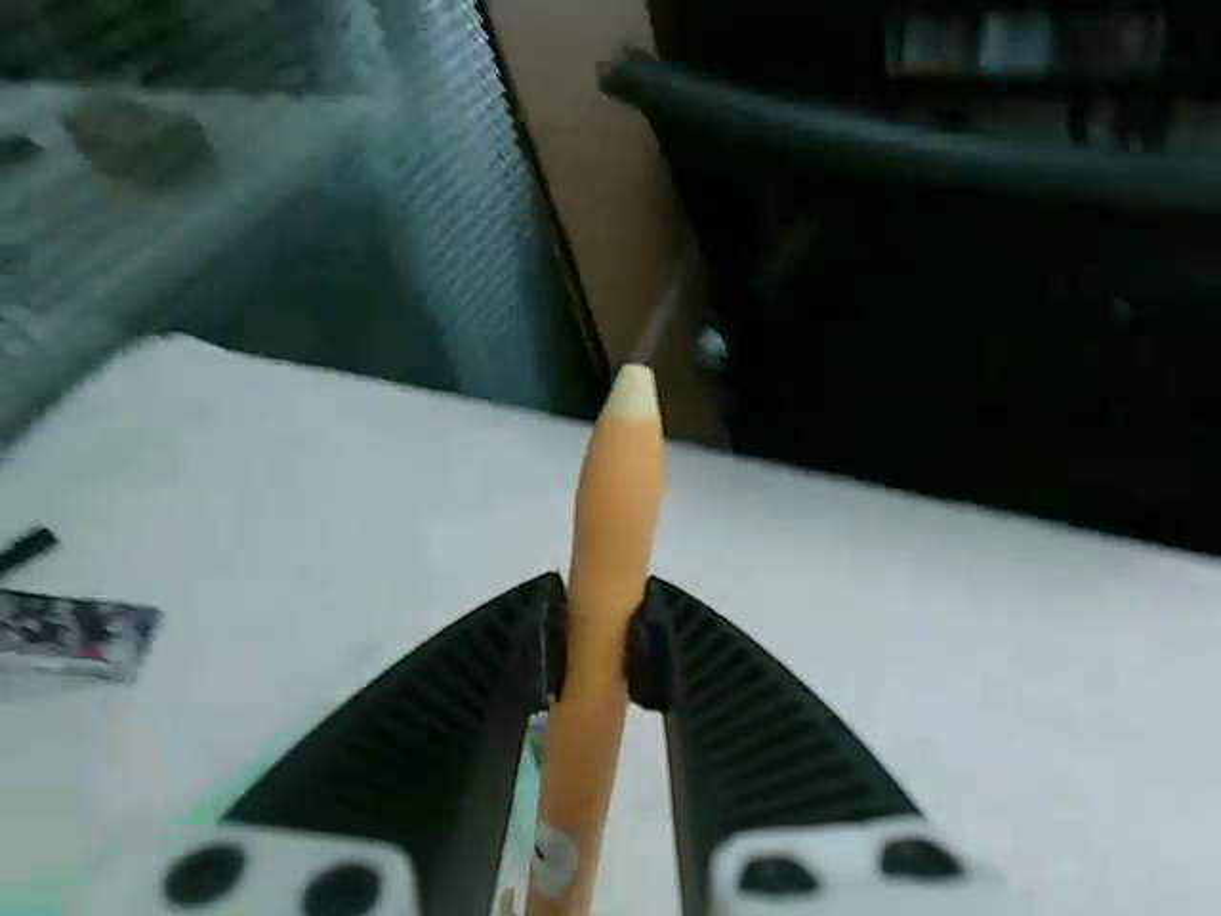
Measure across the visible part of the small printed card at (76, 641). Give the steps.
Physical span ≈ 4.3 cm
Endpoints: (73, 674), (81, 598)
Span in pixels = sqrt((81 - 73)^2 + (674 - 598)^2) = 76 px
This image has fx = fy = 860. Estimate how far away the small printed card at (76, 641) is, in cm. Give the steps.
Distance = focal length * physical span / span in pixels = 860 * 4.3 / 76 = 48.7 cm
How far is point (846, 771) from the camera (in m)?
0.092
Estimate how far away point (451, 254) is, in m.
1.092
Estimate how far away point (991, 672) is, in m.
0.409
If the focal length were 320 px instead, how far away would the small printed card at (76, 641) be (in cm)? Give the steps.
Distance = focal length * physical span / span in pixels = 320 * 4.3 / 76 = 18.1 cm
